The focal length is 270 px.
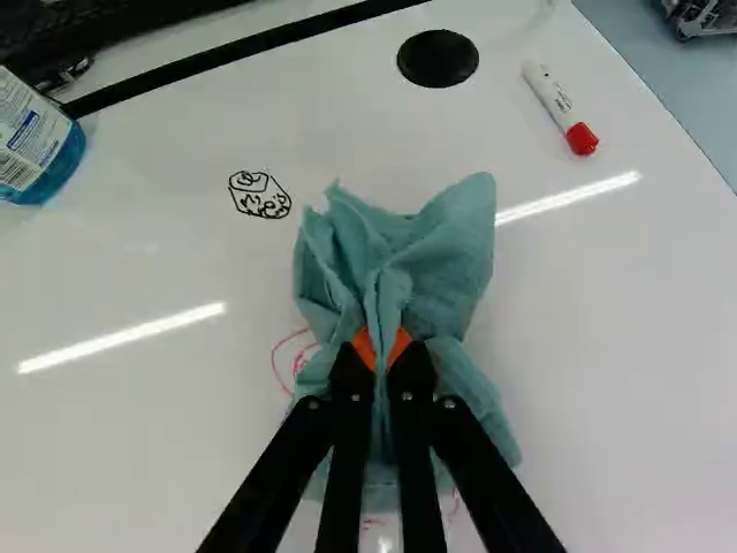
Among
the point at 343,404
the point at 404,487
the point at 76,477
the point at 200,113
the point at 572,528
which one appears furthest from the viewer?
the point at 200,113

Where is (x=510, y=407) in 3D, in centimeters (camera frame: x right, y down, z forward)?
(9.7, 8.8, 20.1)

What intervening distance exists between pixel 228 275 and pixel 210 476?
158mm

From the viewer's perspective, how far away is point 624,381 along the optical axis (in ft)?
0.656

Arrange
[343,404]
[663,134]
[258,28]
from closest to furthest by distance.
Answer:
[343,404] < [663,134] < [258,28]

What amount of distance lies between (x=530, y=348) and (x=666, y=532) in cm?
14.6

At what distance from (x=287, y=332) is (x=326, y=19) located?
383mm

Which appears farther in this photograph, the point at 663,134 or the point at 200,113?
the point at 200,113

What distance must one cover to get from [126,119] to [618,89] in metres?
0.544

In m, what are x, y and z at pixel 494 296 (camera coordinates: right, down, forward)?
(0.095, 0.007, 0.224)

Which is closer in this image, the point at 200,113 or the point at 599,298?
the point at 599,298

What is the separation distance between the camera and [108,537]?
193 mm

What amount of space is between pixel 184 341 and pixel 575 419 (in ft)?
1.025

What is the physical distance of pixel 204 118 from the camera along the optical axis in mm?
300

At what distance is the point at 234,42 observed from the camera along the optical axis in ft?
1.078

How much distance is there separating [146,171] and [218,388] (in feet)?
0.804

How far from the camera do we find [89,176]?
0.947ft

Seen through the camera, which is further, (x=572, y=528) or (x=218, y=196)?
(x=218, y=196)

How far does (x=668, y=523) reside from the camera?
173 mm

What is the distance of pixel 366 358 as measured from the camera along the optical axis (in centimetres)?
13.0

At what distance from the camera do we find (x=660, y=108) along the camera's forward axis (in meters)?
0.264

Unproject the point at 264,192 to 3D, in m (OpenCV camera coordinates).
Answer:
(-0.112, -0.093, 0.268)

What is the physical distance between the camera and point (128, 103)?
0.316 metres
